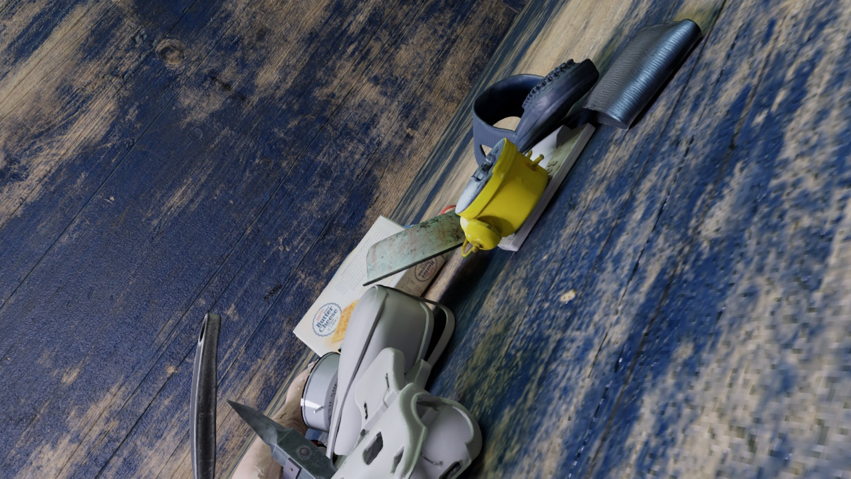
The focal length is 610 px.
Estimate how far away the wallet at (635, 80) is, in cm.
50.5
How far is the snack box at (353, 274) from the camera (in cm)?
83.8
